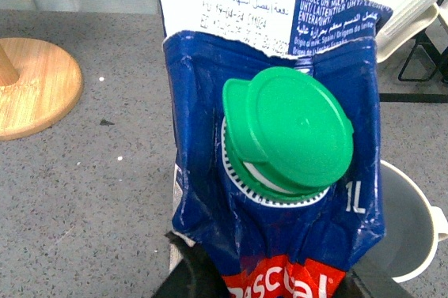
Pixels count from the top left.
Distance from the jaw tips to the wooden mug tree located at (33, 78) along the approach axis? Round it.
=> It's 9 inches.
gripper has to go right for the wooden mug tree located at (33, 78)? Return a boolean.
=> false
